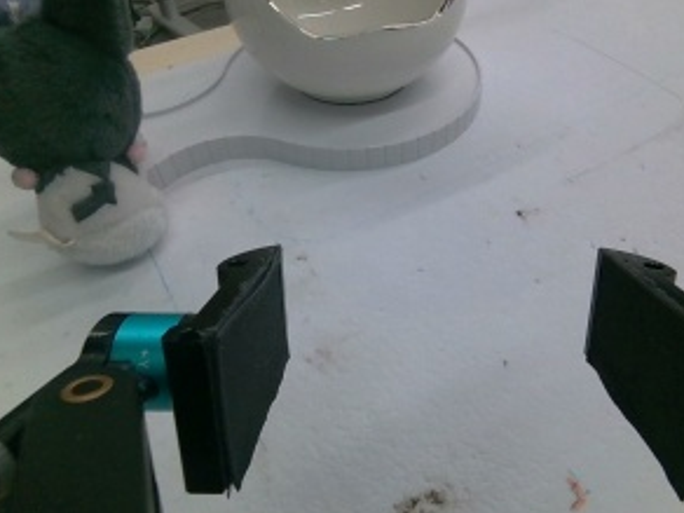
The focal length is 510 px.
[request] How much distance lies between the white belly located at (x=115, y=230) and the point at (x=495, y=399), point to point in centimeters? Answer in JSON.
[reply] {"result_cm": 17.3}
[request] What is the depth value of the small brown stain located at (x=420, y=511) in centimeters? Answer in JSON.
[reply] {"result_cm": 17.0}
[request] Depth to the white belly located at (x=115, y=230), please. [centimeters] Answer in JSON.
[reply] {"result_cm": 22.6}
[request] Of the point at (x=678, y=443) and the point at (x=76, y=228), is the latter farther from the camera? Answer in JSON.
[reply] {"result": true}
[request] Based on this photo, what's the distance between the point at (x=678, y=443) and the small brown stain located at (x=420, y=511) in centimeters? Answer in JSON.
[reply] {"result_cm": 11.5}
